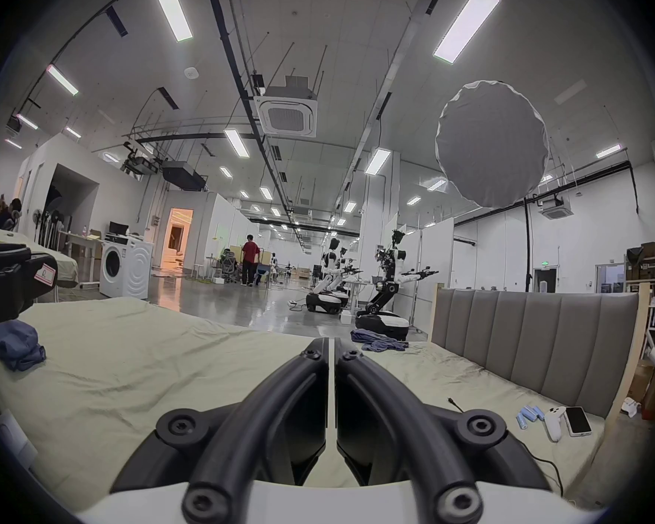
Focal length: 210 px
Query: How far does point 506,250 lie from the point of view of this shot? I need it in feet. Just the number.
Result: 20
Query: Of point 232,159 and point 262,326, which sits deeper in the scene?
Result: point 232,159
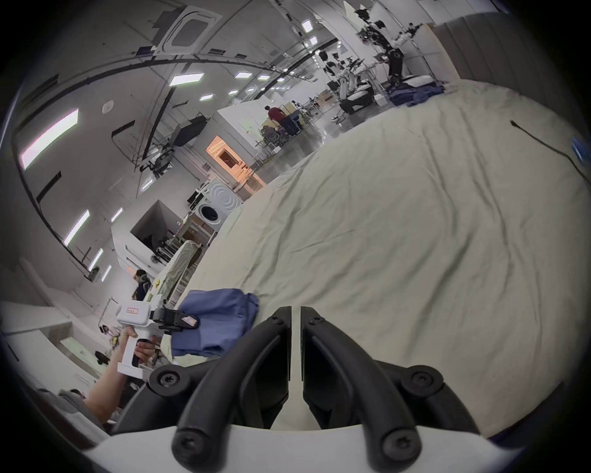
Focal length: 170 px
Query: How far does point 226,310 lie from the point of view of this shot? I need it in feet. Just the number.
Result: 1
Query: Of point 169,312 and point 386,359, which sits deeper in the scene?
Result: point 169,312
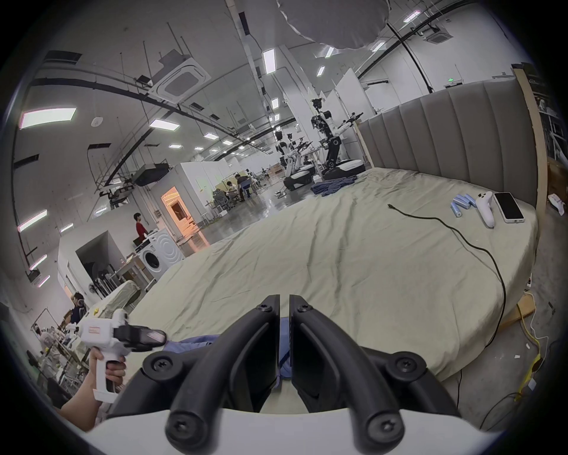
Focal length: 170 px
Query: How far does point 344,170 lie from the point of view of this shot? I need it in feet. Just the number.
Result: 8
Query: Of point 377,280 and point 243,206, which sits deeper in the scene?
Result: point 243,206
